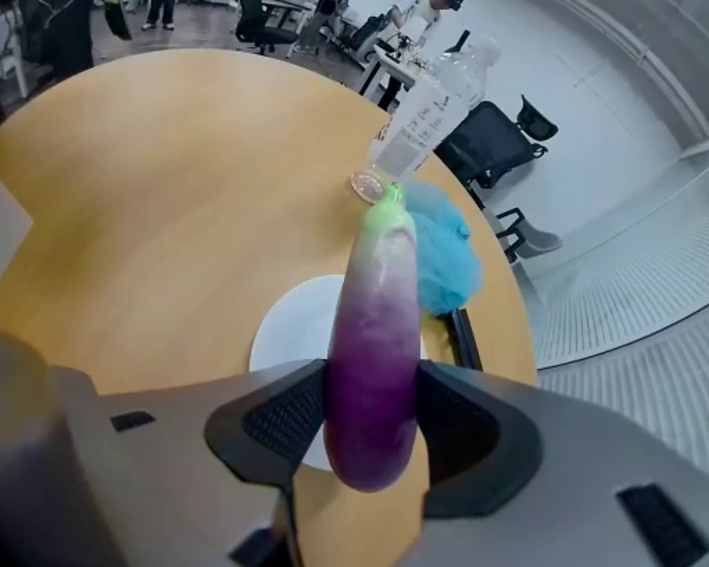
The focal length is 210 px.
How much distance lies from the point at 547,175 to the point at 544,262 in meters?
1.214

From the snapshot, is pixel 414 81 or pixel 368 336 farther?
pixel 414 81

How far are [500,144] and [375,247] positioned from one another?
135.6cm

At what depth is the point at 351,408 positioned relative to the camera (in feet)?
0.283

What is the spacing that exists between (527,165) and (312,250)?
282.4 centimetres

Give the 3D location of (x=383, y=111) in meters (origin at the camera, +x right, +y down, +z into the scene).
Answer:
(0.070, -0.464, 0.456)

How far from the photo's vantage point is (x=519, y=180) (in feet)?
6.012

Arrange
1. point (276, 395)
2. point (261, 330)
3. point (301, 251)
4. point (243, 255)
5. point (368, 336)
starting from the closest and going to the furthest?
point (276, 395) < point (368, 336) < point (261, 330) < point (243, 255) < point (301, 251)

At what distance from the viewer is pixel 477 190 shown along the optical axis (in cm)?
224.7

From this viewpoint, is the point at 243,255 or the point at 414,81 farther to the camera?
the point at 414,81

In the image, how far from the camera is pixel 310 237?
0.653ft

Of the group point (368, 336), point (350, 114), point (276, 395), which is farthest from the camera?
point (350, 114)

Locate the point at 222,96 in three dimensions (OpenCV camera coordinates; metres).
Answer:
(-0.200, -0.261, 0.211)

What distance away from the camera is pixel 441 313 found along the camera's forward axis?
218mm

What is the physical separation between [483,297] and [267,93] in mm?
499

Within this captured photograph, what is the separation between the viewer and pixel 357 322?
90mm

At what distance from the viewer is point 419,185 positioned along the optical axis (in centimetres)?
25.8

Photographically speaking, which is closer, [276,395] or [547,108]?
[276,395]

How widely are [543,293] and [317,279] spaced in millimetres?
1312

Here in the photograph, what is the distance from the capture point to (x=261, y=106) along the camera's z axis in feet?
0.786

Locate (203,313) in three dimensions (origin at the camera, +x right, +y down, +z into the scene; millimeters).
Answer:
(-106, 23, 134)

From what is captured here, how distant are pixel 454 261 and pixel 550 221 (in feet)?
8.543

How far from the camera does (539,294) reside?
0.936m
